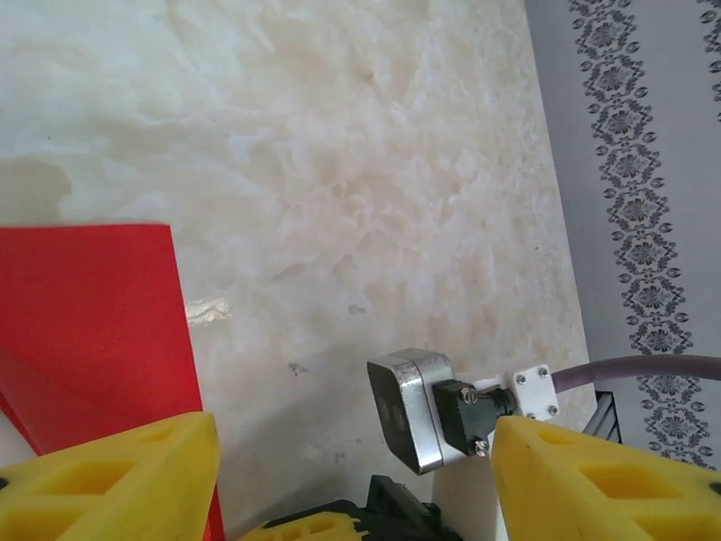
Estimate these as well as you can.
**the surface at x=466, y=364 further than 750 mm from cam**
no

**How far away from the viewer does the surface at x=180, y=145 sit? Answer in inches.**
7.1 in

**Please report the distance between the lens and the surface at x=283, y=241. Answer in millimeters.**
214 mm

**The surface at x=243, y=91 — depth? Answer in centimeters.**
20.8 cm

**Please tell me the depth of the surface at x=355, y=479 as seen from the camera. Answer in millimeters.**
229 mm

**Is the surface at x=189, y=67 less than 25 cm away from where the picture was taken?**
yes

